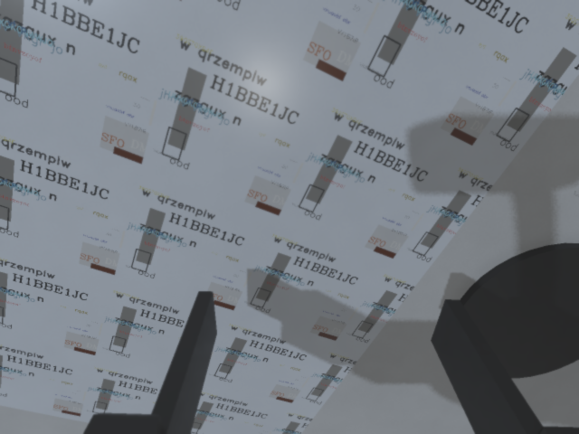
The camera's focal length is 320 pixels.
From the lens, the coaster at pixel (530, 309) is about 160 mm away.
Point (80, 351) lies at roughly 167 mm from the camera.
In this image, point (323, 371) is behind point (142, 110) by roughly 67 mm.
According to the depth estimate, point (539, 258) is 145 mm from the camera.
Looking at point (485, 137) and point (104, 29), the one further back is point (485, 137).
